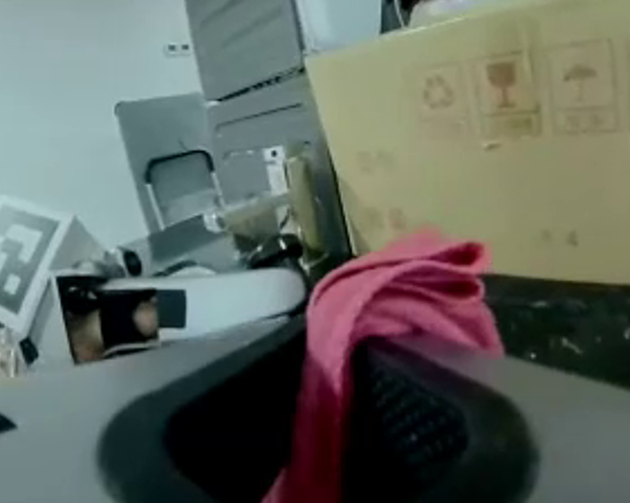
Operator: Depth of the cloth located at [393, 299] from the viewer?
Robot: 106 millimetres
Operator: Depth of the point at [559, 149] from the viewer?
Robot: 227 millimetres
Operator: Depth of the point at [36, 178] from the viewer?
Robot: 1688 millimetres
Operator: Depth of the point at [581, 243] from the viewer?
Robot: 259 millimetres
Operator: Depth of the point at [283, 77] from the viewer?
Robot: 747 millimetres
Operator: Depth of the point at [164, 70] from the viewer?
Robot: 2099 millimetres
